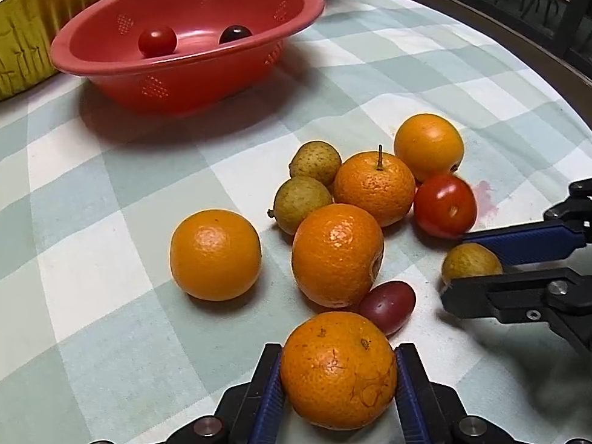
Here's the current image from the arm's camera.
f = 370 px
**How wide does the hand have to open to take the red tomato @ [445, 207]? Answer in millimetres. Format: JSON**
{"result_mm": 29}

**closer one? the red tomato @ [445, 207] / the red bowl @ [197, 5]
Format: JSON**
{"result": "red tomato"}

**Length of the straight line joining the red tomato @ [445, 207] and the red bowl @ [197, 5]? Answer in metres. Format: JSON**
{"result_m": 0.280}

